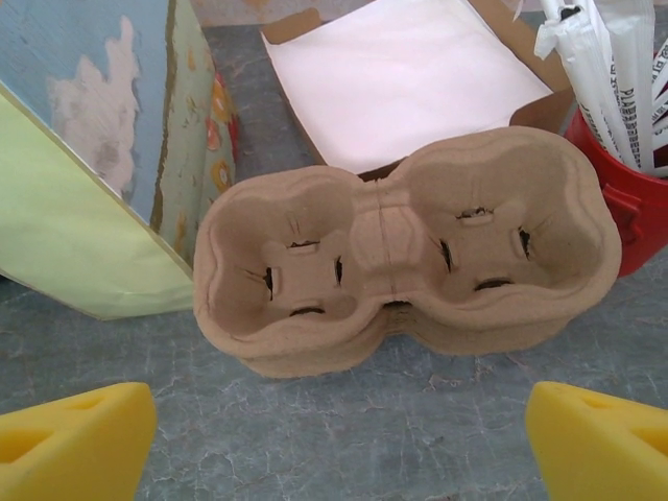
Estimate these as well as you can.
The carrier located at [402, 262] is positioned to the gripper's right.
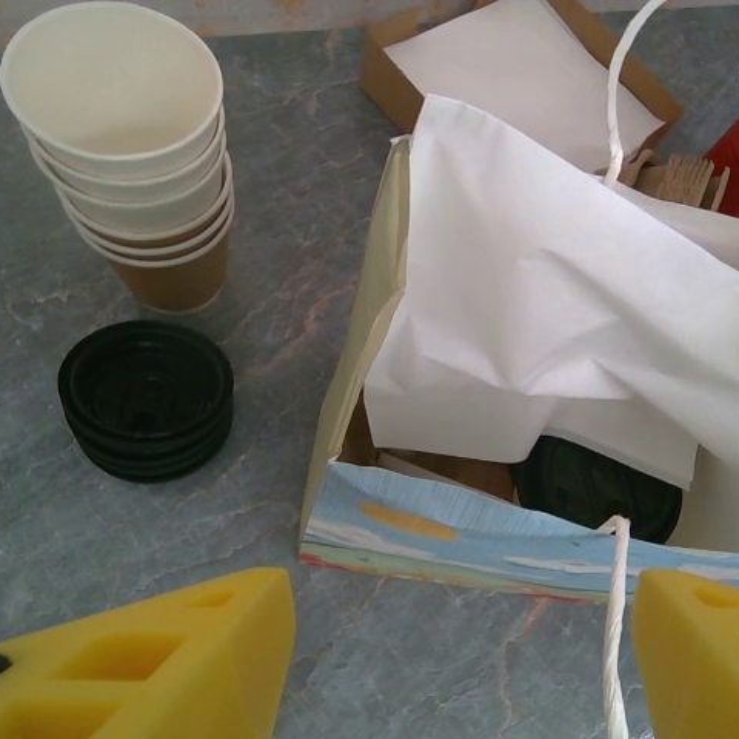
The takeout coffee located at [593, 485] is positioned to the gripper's right.
